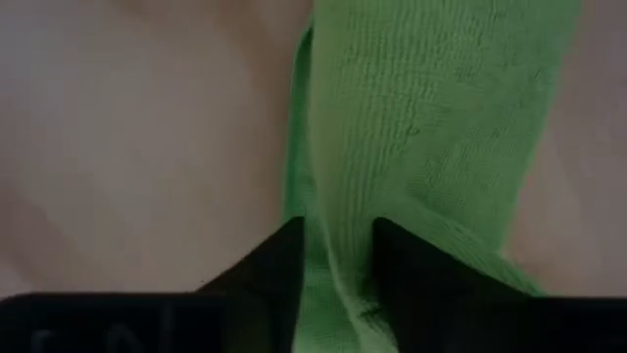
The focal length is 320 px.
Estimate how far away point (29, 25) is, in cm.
11.6
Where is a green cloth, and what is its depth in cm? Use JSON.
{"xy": [425, 74], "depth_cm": 12.0}
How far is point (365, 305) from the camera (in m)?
0.103
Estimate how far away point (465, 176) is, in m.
0.134
